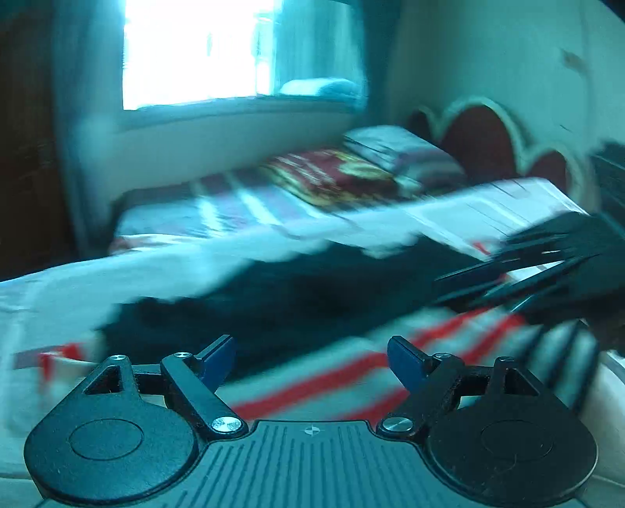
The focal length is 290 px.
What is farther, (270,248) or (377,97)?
(377,97)

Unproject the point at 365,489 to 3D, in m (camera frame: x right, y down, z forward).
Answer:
(0.011, 0.043, 0.046)

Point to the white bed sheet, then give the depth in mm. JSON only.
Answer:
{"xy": [117, 281], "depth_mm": 280}

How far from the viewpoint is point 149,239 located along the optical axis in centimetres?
89.2

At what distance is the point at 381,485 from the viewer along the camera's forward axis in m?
0.047

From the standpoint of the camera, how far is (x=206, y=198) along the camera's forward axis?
4.349 ft

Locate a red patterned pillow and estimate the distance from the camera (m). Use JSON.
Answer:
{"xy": [336, 180], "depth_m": 1.223}

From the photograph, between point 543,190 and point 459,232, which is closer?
point 459,232

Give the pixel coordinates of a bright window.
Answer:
(195, 51)

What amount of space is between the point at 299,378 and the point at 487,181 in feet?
6.017

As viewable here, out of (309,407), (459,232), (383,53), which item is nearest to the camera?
(309,407)

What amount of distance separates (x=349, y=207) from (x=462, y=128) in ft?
3.527

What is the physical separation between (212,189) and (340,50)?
144.9 cm

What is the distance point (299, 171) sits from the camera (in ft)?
4.311

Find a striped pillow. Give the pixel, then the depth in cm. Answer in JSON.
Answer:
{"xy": [406, 152], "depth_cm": 141.4}

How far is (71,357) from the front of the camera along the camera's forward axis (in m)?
0.177

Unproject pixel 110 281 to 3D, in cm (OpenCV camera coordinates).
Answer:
(-22.5, 0.9, 27.9)

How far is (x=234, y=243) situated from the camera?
1.181 ft

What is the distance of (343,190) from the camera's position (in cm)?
123.6

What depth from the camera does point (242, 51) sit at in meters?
1.399

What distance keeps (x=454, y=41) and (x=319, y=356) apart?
7.360 ft

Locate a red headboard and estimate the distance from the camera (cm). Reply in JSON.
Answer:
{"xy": [484, 137], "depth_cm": 142.9}
